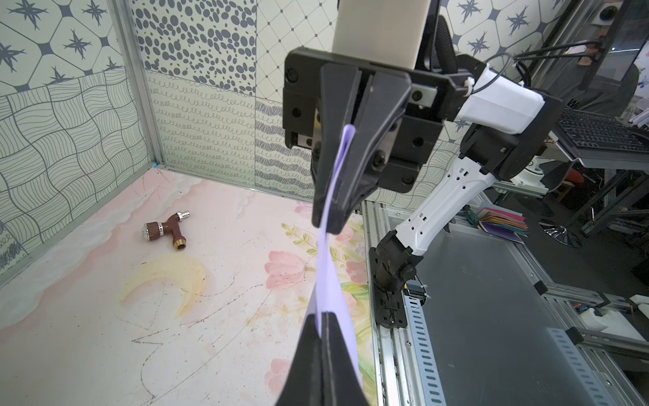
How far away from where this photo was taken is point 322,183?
91 mm

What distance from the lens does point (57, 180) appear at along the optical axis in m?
0.51

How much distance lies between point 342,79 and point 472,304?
2.222ft

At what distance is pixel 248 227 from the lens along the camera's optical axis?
2.079 ft

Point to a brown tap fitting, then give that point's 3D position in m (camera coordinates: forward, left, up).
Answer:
(168,230), at (0.554, 0.367, -0.076)

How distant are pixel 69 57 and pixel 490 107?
2.633ft

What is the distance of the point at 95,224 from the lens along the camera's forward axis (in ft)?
1.79

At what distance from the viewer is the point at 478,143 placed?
15.48 inches

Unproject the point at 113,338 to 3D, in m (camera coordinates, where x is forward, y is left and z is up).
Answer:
(0.393, 0.356, -0.228)

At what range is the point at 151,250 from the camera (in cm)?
52.7

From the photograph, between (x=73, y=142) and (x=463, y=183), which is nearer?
(x=463, y=183)

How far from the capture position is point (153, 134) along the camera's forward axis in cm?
74.7

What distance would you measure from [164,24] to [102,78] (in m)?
0.20

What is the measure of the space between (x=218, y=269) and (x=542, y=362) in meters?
0.75

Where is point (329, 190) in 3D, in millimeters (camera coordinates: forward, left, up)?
(90, -4, 3)

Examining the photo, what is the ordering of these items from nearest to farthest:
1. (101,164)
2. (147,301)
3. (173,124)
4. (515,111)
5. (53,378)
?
(515,111) < (53,378) < (147,301) < (101,164) < (173,124)

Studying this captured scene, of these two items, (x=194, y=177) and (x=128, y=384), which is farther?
(x=194, y=177)

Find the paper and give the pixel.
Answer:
[328, 277]

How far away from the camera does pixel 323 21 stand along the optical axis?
1.775ft
